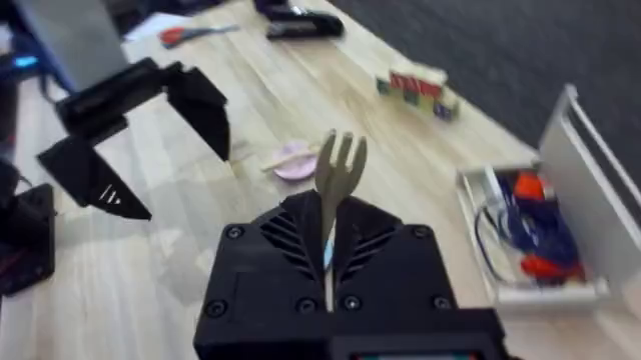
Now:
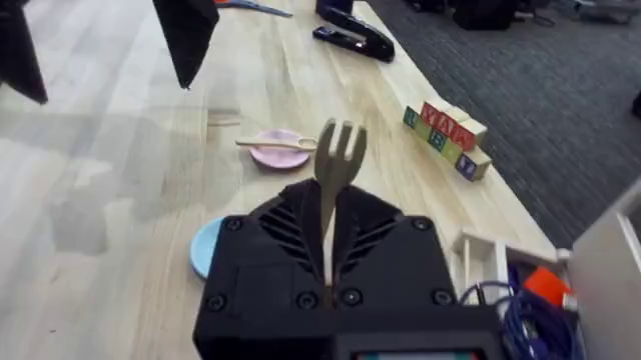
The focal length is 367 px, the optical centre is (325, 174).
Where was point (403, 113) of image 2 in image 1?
[374, 82]
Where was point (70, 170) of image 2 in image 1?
[154, 246]
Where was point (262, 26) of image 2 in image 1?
[220, 49]
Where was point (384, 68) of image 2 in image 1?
[339, 43]
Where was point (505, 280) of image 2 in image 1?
[500, 195]
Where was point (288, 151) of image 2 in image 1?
[303, 158]
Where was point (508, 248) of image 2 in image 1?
[495, 169]
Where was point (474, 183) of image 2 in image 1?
[454, 121]
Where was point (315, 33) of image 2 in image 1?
[269, 36]
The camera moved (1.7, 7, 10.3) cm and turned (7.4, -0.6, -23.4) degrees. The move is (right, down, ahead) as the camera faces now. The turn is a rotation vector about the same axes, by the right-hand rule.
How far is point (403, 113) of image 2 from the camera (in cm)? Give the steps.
In image 1: (374, 82)
Lens distortion: small
With the camera's turn undone = (374, 82) rotated by (-7.4, 0.6, 23.4) degrees = (399, 157)
Parallax in y = 157 − 113 = 44 px
Pixels from centre = 157 − 174 = -17 px
Depth = (focal length × move down − pixels from centre × move ahead) / parallax = (367 × 7 − (-17) × 10.3) / 44 = (2569 − (-175.1)) / 44 = 2744.1 / 44 = 62.4 cm
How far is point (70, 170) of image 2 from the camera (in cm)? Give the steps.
In image 1: (154, 246)
Lens distortion: small
With the camera's turn undone = (154, 246) rotated by (-7.4, 0.6, 23.4) degrees = (131, 219)
Parallax in x = 131 − 70 = 61 px
Pixels from centre = 131 − 325 = -194 px
Depth = (focal length × move right − pixels from centre × move ahead) / parallax = (367 × 1.7 − (-194) × 10.3) / 61 = (623.9 − (-1998.2)) / 61 = 2622.1 / 61 = 43.0 cm
